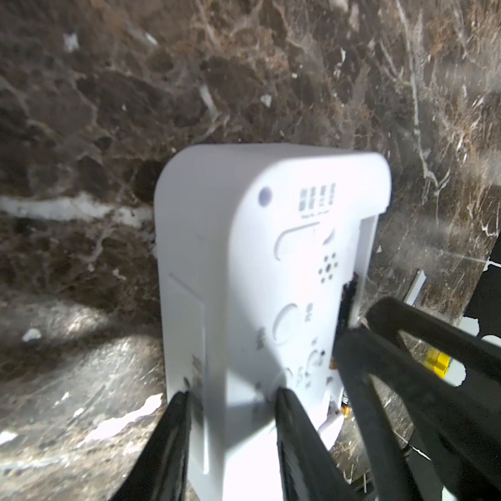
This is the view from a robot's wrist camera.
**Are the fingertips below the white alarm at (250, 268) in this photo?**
yes

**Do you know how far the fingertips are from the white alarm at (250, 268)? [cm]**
roughly 5.3 centimetres

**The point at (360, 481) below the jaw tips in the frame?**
yes

